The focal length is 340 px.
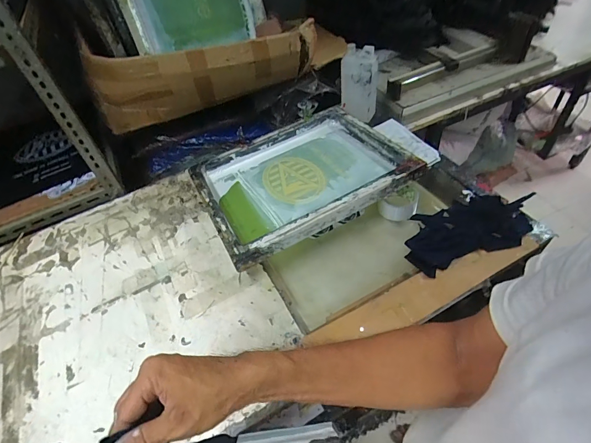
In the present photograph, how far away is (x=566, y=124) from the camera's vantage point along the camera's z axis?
60.42 inches

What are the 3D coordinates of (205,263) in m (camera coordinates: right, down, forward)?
(-0.210, 0.098, 0.801)

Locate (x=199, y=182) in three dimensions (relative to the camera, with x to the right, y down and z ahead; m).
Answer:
(-0.246, -0.099, 0.878)

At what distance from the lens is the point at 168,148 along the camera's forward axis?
3.994 ft

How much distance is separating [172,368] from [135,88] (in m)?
0.825

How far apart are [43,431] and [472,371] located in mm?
710

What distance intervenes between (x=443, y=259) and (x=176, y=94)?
0.787 m

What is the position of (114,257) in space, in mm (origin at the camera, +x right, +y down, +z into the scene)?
(-442, 87, 843)

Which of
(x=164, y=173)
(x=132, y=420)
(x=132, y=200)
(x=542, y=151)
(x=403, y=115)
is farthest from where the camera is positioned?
(x=542, y=151)

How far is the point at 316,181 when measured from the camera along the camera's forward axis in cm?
87.4

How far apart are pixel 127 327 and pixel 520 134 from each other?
6.131ft

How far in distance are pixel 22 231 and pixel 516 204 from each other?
4.085 feet

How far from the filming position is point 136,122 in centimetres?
98.7

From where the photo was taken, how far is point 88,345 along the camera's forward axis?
27.85 inches

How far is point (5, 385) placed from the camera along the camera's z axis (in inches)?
26.43

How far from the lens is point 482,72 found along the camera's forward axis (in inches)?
45.23

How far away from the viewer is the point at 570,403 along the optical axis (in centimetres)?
20.4

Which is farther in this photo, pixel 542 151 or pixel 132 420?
pixel 542 151

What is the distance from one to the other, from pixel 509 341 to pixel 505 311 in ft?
0.082

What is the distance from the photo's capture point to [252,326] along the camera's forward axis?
69.1 centimetres

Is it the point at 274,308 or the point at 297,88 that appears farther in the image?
the point at 297,88

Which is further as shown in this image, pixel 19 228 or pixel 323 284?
pixel 19 228

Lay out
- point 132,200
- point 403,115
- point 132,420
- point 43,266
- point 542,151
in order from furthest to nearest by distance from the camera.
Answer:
point 542,151 → point 403,115 → point 132,200 → point 43,266 → point 132,420
